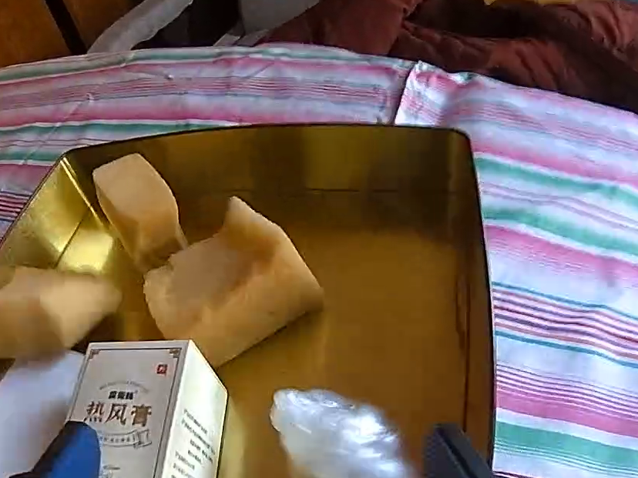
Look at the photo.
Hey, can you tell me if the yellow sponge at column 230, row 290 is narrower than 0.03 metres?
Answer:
No
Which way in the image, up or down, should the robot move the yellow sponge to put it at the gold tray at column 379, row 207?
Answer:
up
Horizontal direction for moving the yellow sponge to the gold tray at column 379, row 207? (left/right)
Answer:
right
